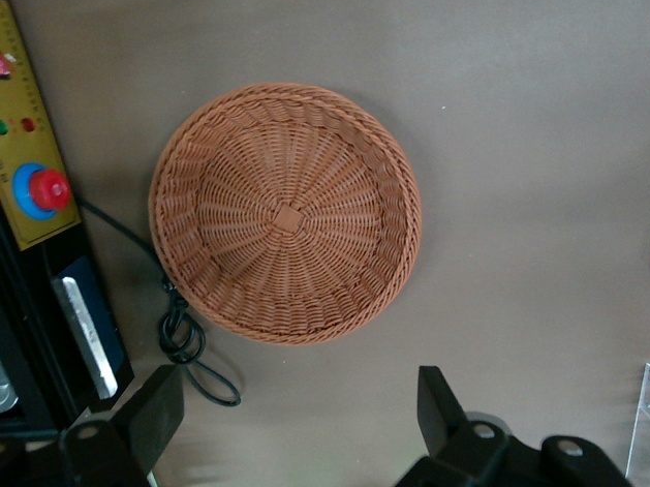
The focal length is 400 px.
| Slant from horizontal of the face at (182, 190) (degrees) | 61 |
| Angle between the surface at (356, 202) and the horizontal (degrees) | 3 |
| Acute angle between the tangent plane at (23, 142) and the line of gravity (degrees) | 2 |
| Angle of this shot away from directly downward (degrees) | 20 |
